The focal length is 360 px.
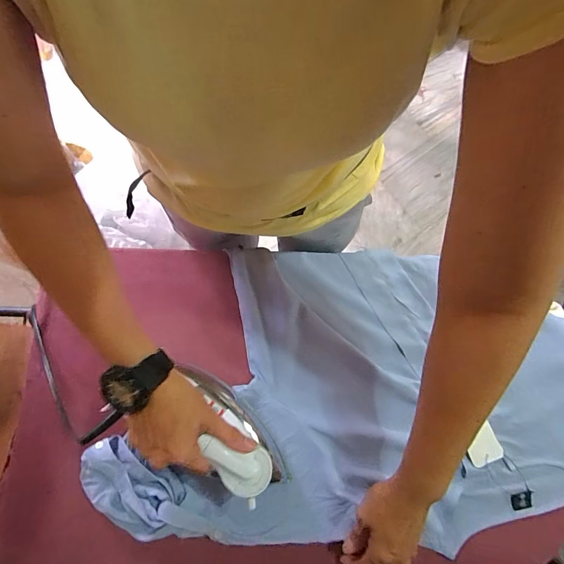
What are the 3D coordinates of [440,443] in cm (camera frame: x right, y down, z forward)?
(15.0, 15.5, 33.5)

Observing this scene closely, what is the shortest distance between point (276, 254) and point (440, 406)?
1.072 ft

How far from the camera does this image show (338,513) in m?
0.45

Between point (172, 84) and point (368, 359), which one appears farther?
point (368, 359)

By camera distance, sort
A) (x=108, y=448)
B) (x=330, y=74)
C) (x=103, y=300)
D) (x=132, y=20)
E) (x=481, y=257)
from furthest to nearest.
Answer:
1. (x=108, y=448)
2. (x=103, y=300)
3. (x=481, y=257)
4. (x=330, y=74)
5. (x=132, y=20)

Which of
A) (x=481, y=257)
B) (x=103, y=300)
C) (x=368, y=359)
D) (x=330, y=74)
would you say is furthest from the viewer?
(x=368, y=359)

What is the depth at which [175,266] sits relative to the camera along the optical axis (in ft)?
1.89

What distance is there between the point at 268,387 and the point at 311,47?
0.41 m

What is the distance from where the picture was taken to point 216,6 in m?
0.20

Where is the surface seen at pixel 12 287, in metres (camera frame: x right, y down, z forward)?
(-0.614, 0.016, 0.796)

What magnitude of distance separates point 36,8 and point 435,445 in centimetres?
45.0

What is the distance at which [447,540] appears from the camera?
1.496 ft

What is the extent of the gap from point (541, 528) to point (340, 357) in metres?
0.96

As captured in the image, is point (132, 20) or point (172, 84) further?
point (172, 84)

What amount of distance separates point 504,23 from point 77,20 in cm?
22.3

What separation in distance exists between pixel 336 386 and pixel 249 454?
0.607 feet

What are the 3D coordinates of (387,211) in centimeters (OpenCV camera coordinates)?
(42.4, -27.8, 147.9)

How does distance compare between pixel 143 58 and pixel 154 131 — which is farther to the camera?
pixel 154 131

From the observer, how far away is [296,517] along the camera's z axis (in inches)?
17.78

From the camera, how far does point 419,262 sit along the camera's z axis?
57.7 centimetres

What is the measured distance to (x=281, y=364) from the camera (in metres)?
0.52

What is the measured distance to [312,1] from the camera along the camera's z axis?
0.20 m

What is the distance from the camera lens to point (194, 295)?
1.848 feet
